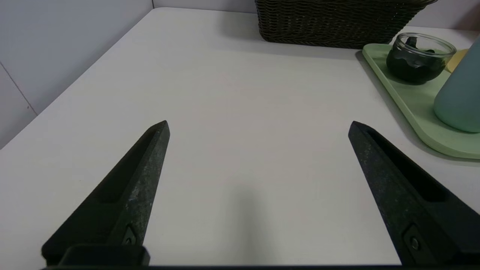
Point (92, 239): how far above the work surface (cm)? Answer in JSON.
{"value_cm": 12.0}
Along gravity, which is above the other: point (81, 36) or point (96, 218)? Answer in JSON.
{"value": "point (96, 218)"}
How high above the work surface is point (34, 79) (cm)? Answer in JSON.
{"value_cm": 2.5}
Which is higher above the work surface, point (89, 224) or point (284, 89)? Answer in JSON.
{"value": "point (89, 224)"}
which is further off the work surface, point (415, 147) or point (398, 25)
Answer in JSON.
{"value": "point (398, 25)"}
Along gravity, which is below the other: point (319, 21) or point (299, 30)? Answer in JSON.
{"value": "point (299, 30)"}
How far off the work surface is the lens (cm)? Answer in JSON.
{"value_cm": 18.4}
